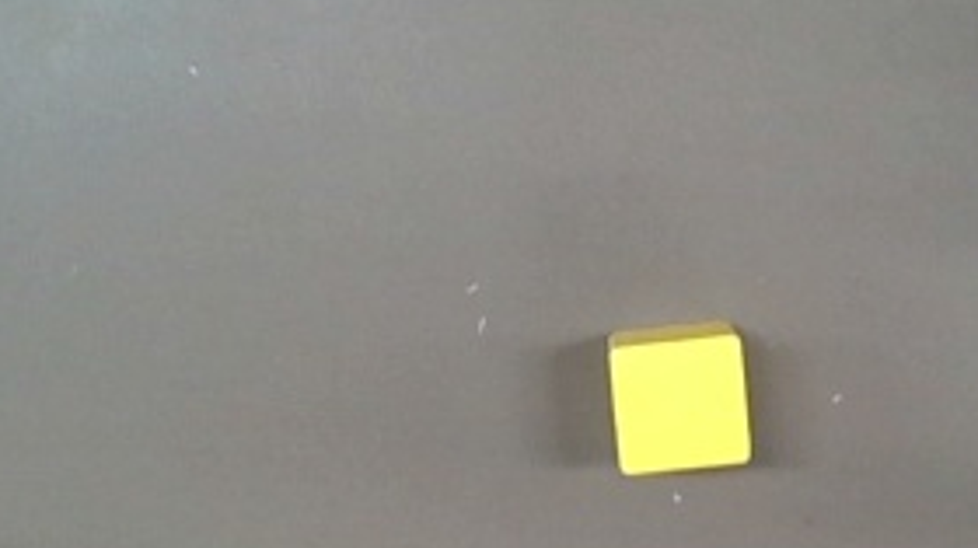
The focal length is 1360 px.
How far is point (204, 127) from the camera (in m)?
0.545
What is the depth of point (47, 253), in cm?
55.4
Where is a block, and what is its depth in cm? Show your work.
Position in the image: (682, 403)
Edge pixels: (674, 326), (686, 472)
Span in the image = sqrt((686 - 674)**2 + (472 - 326)**2) = 146 px
Real span ~ 5.5 cm
Depth = focal length * real span / span in the image = 1360 * 5.5 / 146 = 51.2 cm
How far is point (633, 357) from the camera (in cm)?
50.5
